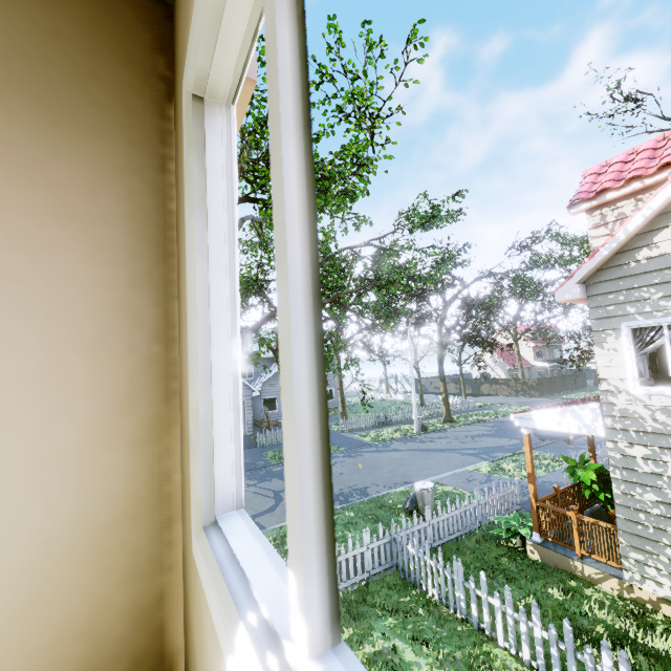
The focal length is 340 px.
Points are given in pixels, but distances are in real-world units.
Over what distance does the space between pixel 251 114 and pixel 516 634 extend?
1192 centimetres

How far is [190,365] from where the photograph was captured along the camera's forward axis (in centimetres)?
94

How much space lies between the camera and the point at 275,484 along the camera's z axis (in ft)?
49.8

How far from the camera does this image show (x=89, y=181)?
4.10ft

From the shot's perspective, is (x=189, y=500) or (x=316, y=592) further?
(x=189, y=500)

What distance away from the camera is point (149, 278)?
131cm

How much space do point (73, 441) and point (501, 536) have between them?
11299 mm

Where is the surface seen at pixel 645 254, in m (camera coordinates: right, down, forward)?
(5.86, -1.54, 6.35)

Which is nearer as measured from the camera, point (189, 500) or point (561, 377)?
point (189, 500)

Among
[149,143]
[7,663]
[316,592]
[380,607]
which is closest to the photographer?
[316,592]

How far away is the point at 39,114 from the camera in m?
1.20

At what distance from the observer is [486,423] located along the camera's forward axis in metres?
26.4

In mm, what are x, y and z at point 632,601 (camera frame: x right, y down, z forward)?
(5824, 5208, 6574)

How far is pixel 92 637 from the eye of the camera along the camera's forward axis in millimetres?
1116

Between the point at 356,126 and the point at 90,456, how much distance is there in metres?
7.78

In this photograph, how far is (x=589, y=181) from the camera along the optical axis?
7750 millimetres

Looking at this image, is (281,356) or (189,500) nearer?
(281,356)

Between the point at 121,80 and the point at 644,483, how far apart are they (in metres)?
9.26

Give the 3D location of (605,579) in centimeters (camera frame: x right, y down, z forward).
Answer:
(560, 505, 696)

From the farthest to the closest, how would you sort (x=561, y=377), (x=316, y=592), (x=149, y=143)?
(x=561, y=377), (x=149, y=143), (x=316, y=592)

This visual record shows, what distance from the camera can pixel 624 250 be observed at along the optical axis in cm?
662

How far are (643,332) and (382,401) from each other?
3868cm

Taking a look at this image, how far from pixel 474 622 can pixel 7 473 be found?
793 cm
